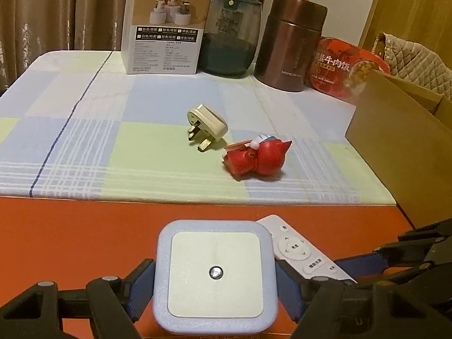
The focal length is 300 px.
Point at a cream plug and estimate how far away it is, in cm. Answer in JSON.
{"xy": [207, 127], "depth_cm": 33.2}
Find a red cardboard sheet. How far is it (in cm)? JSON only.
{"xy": [39, 247], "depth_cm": 20.9}
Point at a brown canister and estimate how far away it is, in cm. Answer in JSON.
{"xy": [293, 48], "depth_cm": 49.9}
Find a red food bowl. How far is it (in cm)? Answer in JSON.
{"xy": [342, 66], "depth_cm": 56.0}
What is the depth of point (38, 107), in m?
0.353
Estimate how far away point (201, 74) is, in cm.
52.9
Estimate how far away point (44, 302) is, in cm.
7.4
